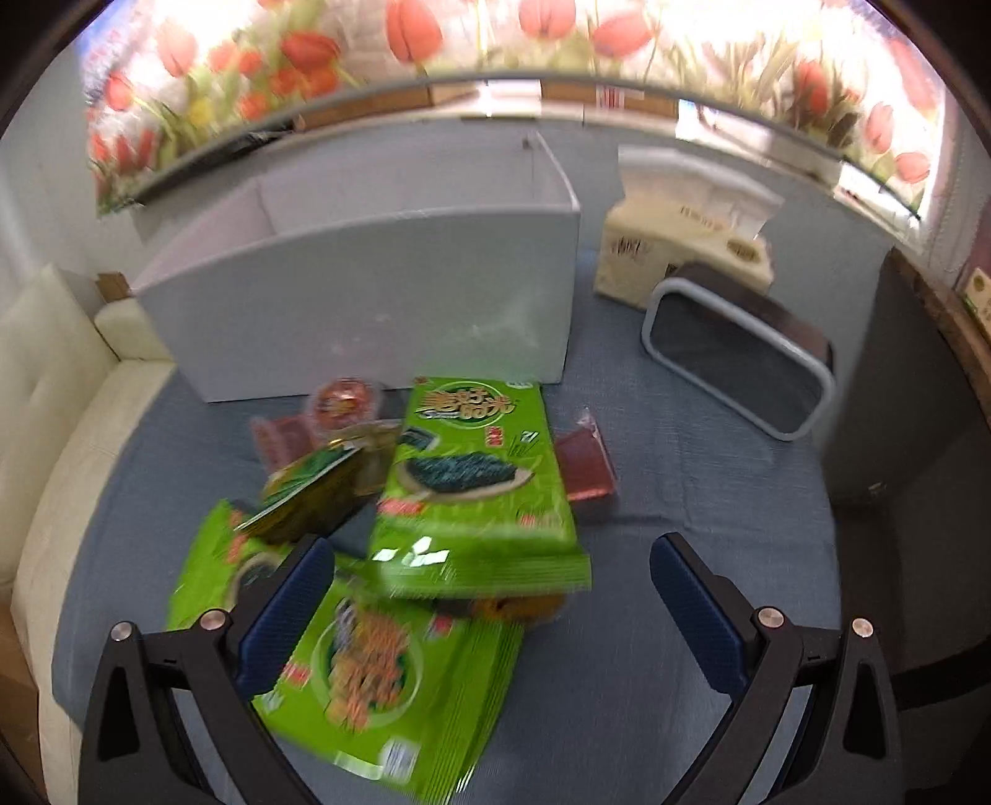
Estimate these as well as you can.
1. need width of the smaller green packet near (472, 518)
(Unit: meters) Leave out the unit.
0.071
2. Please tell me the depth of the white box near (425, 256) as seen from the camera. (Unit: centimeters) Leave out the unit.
16.6
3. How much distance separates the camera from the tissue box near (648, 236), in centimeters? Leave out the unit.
23.4
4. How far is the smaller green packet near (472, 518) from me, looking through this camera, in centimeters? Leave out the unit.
13.6
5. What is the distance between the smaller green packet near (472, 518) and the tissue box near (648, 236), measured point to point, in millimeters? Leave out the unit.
233
